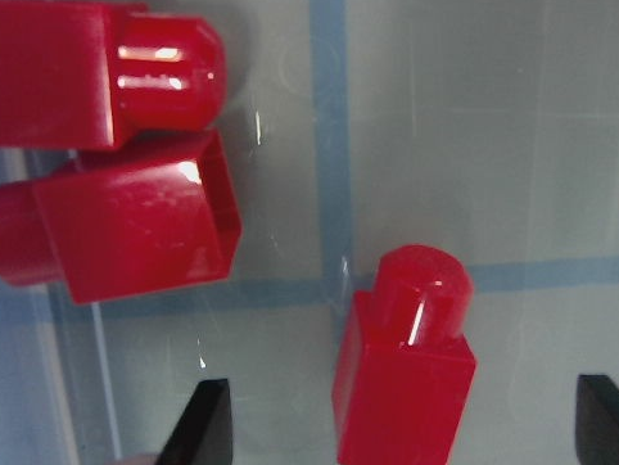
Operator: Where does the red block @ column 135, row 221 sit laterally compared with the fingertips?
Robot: Roughly 0.06m left for the red block @ column 135, row 221.
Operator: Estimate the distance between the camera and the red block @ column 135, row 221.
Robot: The camera is 0.13m from the red block @ column 135, row 221.
